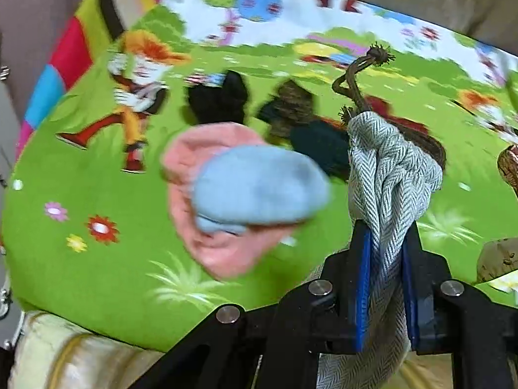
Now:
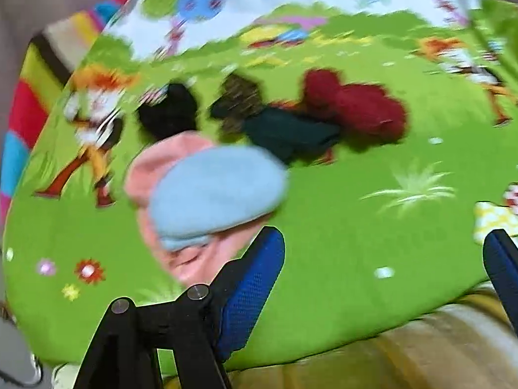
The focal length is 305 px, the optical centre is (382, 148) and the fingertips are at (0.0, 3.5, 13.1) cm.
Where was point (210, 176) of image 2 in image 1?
[262, 171]
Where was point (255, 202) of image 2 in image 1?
[302, 206]
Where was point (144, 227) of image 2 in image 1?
[175, 202]
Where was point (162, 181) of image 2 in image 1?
[209, 163]
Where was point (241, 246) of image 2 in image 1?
[271, 244]
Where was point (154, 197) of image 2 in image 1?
[197, 175]
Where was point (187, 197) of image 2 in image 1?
[235, 185]
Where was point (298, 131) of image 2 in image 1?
[342, 149]
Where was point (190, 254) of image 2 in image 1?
[221, 240]
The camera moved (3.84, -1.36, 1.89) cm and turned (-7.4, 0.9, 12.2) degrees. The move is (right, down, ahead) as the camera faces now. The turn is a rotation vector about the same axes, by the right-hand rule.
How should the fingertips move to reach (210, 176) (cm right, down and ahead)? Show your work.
In image 1: (262, 171)
Lens distortion: too large to triangulate
Estimated depth: about 21.9 cm
Right of the camera: about -13.9 cm
Down from the camera: about 2.3 cm
Offset = (right, down, depth) - fingertips = (-13.9, 2.3, 21.9) - (0.0, 3.5, 13.1) = (-13.9, -1.2, 8.8) cm
Would the fingertips close on that exact spot? no
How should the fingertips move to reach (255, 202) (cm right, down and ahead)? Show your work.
In image 1: (302, 206)
Lens distortion: too large to triangulate
Estimated depth: about 22.4 cm
Right of the camera: about -10.0 cm
Down from the camera: about 4.2 cm
Offset = (right, down, depth) - fingertips = (-10.0, 4.2, 22.4) - (0.0, 3.5, 13.1) = (-10.0, 0.7, 9.3) cm
Would the fingertips close on that exact spot? no
